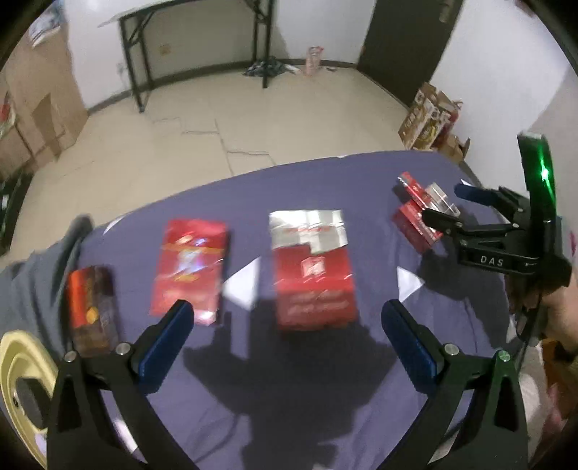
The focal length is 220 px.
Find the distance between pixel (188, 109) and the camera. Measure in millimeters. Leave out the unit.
1118
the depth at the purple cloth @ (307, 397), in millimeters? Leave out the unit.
170
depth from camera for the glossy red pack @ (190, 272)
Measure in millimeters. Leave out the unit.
176
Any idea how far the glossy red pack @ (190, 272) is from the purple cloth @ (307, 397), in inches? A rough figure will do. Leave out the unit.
6
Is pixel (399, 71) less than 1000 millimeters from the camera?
no
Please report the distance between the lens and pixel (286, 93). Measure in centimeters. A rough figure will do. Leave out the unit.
132
